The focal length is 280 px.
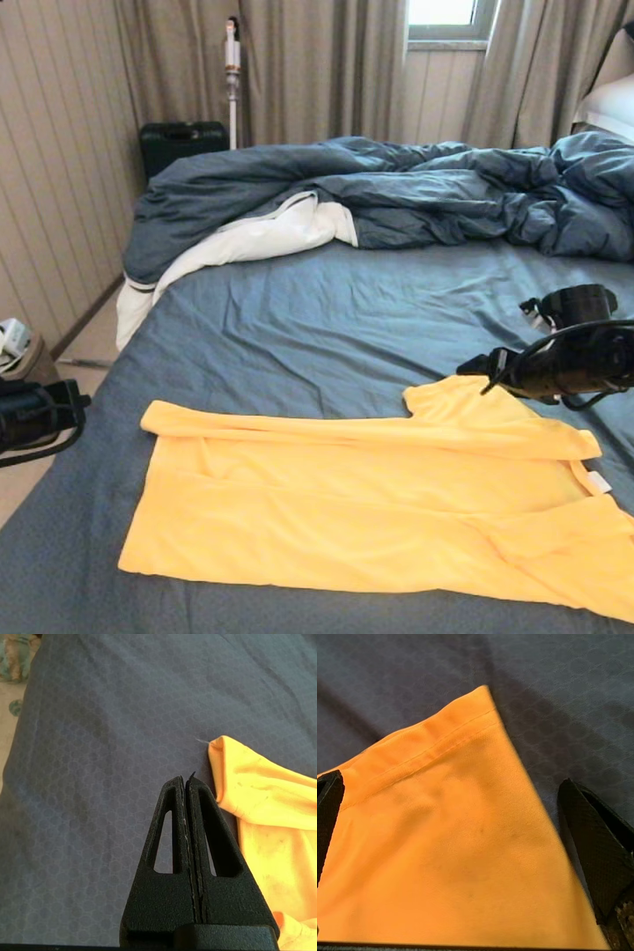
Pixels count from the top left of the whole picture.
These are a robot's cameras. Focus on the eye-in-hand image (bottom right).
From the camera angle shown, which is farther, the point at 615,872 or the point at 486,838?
the point at 486,838

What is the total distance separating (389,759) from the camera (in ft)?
0.467

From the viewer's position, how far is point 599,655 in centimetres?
12.1

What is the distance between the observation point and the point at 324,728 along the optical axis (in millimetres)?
154

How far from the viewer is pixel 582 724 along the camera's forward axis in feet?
0.402

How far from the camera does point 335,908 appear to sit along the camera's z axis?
0.155 m

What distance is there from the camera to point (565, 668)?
123mm

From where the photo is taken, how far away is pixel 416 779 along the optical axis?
14.0 centimetres

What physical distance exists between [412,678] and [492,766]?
6.1 cm

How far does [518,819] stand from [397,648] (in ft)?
0.343

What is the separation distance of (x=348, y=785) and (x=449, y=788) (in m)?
0.060

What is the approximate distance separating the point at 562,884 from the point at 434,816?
0.206 feet

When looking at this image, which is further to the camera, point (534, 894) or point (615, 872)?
point (534, 894)

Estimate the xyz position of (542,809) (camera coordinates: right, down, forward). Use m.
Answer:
(0.027, 0.007, 0.125)

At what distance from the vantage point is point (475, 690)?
131 millimetres

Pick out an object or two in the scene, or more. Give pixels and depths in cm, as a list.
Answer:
- yellow cloth [444,840]: 13.8 cm

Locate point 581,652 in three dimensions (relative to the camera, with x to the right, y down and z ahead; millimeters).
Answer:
(42, -56, 122)

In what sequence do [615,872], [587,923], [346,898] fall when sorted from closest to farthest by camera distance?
[615,872]
[587,923]
[346,898]
